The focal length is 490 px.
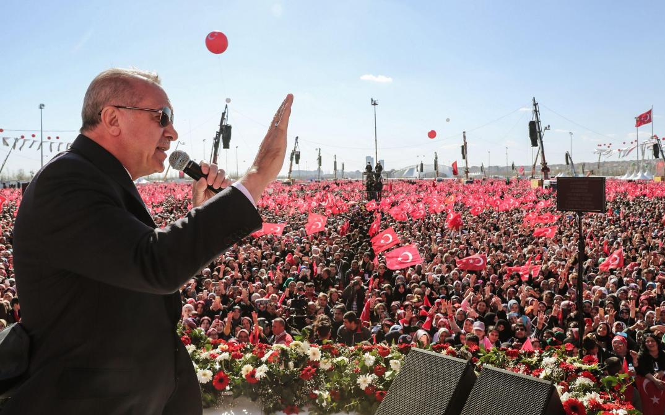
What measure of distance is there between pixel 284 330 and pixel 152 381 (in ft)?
21.8

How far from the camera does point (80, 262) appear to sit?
1125 mm

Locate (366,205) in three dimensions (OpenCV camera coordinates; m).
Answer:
(1.88, -0.14, 26.83)

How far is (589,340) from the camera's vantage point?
720 cm

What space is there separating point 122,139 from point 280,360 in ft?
9.25

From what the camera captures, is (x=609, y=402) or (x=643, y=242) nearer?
(x=609, y=402)

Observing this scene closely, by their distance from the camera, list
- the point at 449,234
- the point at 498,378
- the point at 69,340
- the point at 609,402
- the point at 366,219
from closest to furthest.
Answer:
the point at 69,340 < the point at 498,378 < the point at 609,402 < the point at 449,234 < the point at 366,219

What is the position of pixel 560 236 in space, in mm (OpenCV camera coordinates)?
(8280, 1034, 17812)

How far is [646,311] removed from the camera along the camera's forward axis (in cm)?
873

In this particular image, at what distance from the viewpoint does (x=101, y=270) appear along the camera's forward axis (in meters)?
1.12

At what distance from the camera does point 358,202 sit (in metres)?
35.9

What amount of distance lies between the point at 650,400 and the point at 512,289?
15.3 feet

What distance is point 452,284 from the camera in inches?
438

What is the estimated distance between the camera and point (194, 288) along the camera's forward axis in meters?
10.8

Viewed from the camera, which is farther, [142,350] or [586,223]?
[586,223]

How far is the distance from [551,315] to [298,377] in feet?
22.1

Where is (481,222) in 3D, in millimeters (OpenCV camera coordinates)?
(6603, 659, 21766)

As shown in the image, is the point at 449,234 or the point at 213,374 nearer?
the point at 213,374

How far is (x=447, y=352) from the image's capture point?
13.7ft

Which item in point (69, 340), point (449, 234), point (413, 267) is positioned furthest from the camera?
point (449, 234)

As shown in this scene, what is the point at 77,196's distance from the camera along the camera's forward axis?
1.16m

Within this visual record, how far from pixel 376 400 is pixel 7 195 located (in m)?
42.5

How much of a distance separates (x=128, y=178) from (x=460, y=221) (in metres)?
18.5
